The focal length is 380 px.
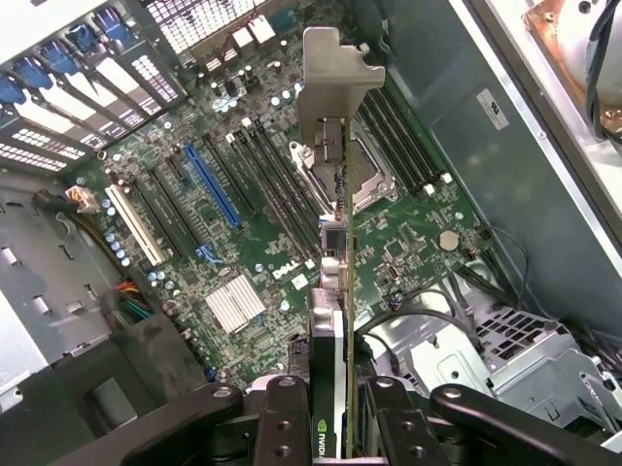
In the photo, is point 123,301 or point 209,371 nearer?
point 123,301

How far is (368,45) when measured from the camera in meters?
0.378

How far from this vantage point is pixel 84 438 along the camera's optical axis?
0.223m

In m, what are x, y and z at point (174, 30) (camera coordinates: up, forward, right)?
(0.167, 0.306, -0.110)

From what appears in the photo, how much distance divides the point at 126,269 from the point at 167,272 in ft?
0.128

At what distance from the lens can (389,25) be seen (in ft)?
1.106

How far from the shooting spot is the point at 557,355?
30.3cm

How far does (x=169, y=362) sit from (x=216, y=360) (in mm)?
75

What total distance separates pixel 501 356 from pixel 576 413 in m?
0.069

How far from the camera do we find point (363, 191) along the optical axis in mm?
374

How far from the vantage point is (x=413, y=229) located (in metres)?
0.380

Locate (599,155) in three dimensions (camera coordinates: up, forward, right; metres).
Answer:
(0.089, 0.414, 0.316)

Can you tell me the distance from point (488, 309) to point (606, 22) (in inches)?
10.35

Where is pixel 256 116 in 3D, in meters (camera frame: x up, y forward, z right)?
(0.117, 0.369, -0.052)

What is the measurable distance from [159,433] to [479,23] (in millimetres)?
267

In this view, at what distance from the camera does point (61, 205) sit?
1.042ft

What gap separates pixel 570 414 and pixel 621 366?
0.057 m

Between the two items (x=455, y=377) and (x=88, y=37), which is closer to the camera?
(x=88, y=37)

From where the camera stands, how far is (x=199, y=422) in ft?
0.290

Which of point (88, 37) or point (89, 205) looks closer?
point (88, 37)

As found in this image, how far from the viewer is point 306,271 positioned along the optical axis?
1.233 ft

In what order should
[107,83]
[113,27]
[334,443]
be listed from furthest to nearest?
[107,83]
[113,27]
[334,443]

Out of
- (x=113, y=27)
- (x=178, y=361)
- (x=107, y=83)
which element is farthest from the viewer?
(x=178, y=361)
